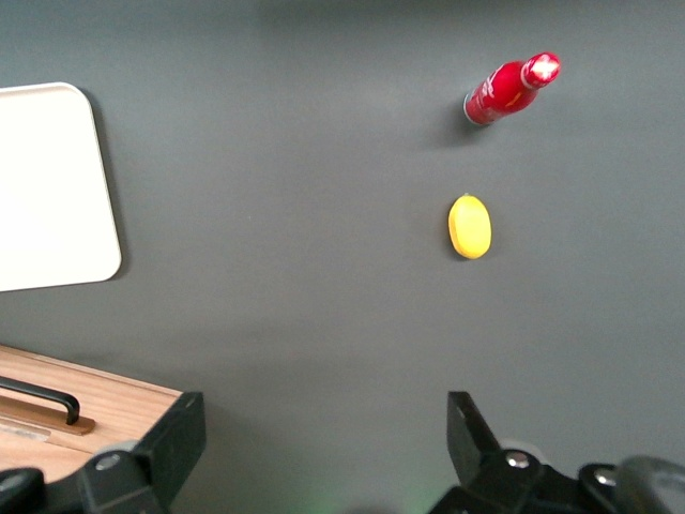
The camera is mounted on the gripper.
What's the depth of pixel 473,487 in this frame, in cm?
That's 8.5 centimetres.
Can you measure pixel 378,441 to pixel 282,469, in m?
I'd say 0.153 metres.
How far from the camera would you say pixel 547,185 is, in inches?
Pixel 547,185 sits about 22.4 inches away.
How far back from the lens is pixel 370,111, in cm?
Estimated at 55.3 centimetres.
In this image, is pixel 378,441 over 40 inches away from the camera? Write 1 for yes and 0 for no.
0
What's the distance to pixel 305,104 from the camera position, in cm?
About 55.0 centimetres.
